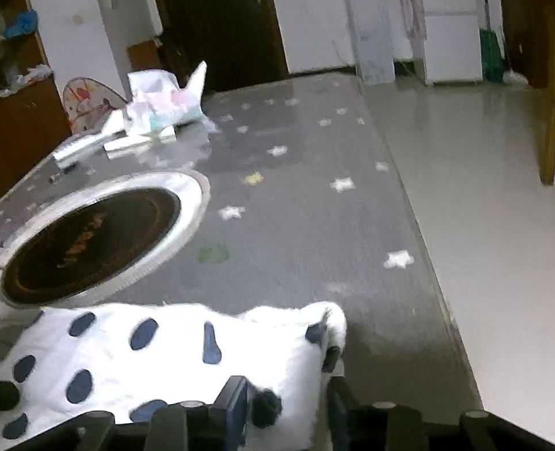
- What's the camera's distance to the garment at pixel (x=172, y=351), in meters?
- Maybe 0.196 meters.
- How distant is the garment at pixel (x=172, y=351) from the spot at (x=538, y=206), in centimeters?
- Somewhere around 173.7 centimeters.
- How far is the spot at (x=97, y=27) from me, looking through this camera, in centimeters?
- Looks like 279.1 centimeters.
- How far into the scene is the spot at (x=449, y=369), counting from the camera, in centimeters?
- 21.1 centimeters from the camera.
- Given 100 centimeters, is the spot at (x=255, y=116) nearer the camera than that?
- yes
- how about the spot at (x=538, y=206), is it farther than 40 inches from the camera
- yes
